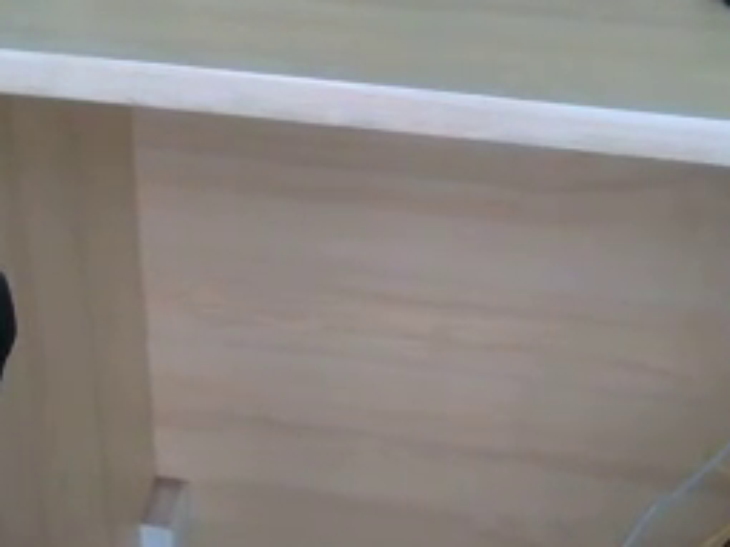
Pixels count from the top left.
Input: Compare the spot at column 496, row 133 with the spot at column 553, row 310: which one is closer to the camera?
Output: The spot at column 496, row 133.
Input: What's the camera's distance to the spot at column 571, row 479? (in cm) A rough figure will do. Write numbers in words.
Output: One hundred ten centimetres.
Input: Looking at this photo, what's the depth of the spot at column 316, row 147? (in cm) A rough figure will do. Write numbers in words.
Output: Eighty-nine centimetres.
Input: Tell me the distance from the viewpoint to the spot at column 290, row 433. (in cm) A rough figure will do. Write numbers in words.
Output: One hundred nine centimetres.
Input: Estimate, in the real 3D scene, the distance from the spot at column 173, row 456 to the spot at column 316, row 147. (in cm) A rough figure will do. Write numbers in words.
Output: Forty-six centimetres.
